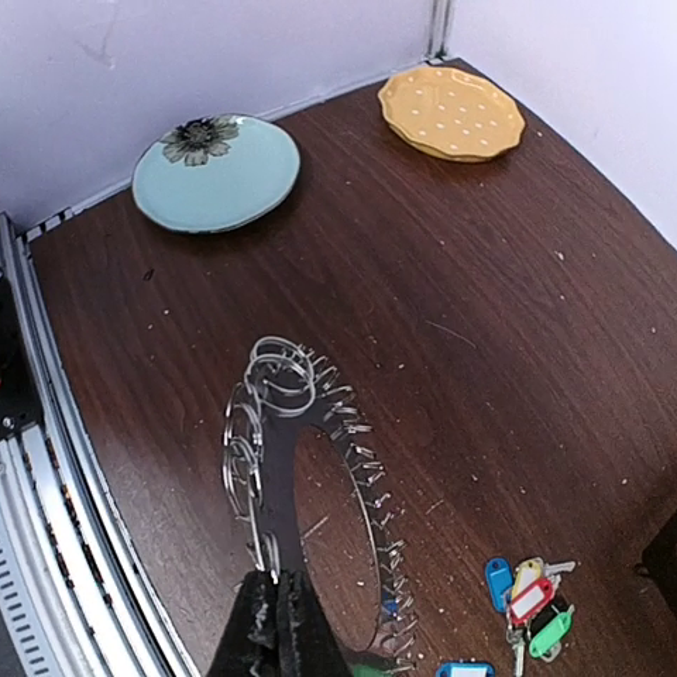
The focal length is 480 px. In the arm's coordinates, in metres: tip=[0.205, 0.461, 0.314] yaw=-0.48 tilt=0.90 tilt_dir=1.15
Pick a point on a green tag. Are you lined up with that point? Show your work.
Green tag: pixel (553, 633)
Spot straight below the gripper: (307, 573)
Gap right in the picture ≈ 0.208 m
Gap up in the picture ≈ -0.080 m
Picture right, in the arm's axes = (cos(yaw), sin(yaw)) = (cos(-0.48), sin(-0.48)) = (0.887, -0.462)
Picture up, in the arm's axes = (-sin(yaw), cos(yaw)) = (0.462, 0.887)
Move = gap right × picture right + gap up × picture up = 0.208 × (0.887, -0.462) + (-0.080) × (0.462, 0.887) = (0.148, -0.167) m
New position = tip + move = (0.205, 0.461) + (0.148, -0.167) = (0.353, 0.294) m
Length of the move = √(0.148² + (-0.167)²) = 0.223 m
Lined up (within 0.02 m)? 0.223 ≥ 0.02, so no
